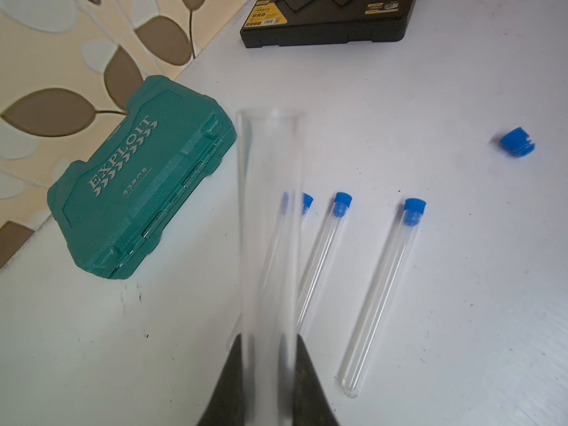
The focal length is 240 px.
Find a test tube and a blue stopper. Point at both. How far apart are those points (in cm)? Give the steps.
Test tube: at (396, 250), depth ≈ 20.9 cm
Blue stopper: at (514, 142), depth ≈ 20.4 cm
Offset in the image plane ≈ 13.2 cm
Depth offset = 20.9 - 20.4 = 0.5 cm
Straight-line distance = √(offset in the image plane² + depth offset²) = √(13.2² + 0.5²) = 13.2 cm
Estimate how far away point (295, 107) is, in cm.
31.3
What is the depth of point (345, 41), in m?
0.32
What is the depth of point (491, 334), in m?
0.17
